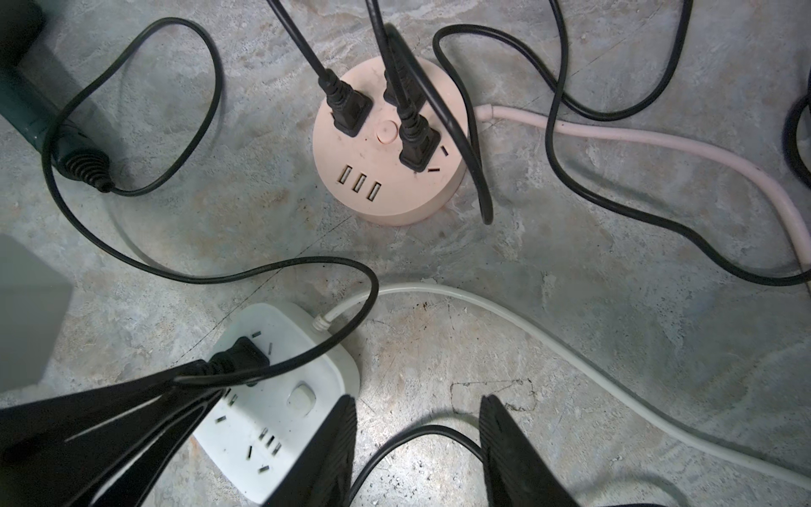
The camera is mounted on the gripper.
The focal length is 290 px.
Question: alignment move for the square white socket block at (x=254, y=434) in cm? Tell me briefly.
Answer: 10 cm left and 9 cm down, roughly.

Question: Is the round peach socket hub at (x=395, y=196) right of the gripper or left of it? Tell me briefly.
Answer: left

Question: Quick one: in the hand's frame, is the plug at (x=350, y=104) up or down from the tool line, and how far in cm? Tell me briefly.
Answer: 8 cm up in the wrist view.

Question: For alignment with the plug at (x=350, y=104), would you move the gripper left or right? Tell me briefly.
Answer: Left, that's it.

Question: distance camera the plug at (x=350, y=104)
Measure in cm. Tell me briefly.
Answer: Roughly 18 cm.

